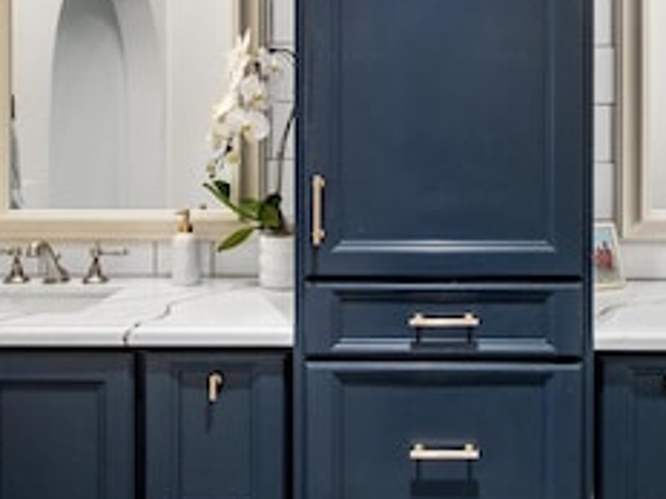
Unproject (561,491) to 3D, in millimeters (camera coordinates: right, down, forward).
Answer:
(479, 502, 2286)

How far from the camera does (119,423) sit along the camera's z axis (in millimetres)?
2409

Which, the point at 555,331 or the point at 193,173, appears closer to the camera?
the point at 555,331

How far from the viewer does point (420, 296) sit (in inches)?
90.6

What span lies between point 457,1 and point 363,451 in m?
0.97

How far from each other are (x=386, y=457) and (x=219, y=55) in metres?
1.24

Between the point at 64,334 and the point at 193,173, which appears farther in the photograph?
the point at 193,173

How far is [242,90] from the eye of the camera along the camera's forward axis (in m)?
2.78

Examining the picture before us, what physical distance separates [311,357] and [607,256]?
3.04ft

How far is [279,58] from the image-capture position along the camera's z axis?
294cm

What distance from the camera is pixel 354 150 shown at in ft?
7.47

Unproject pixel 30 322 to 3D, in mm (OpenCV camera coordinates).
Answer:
(-658, 154, 2460)

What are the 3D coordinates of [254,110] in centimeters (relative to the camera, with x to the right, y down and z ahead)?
(-20, -36, 280)

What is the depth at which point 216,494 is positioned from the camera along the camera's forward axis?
2.40m

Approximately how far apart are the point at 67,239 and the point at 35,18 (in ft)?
2.03

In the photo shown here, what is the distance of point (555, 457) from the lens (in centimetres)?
228

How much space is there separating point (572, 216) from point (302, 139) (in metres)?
0.59

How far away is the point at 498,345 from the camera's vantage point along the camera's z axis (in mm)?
2289

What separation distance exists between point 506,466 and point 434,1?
987 millimetres

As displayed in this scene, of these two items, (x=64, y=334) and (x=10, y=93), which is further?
(x=10, y=93)

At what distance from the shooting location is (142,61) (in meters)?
3.01
